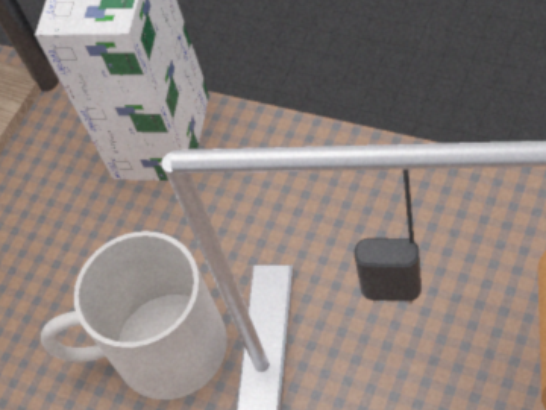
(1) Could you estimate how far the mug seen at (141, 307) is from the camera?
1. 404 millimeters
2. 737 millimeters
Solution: 2. 737 millimeters
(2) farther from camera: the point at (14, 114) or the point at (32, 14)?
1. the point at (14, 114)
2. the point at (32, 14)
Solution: 2. the point at (32, 14)
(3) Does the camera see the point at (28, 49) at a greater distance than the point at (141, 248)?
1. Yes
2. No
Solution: 1. Yes
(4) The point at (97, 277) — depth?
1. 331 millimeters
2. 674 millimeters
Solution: 2. 674 millimeters
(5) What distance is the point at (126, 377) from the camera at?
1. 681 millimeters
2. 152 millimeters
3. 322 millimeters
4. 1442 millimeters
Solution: 1. 681 millimeters
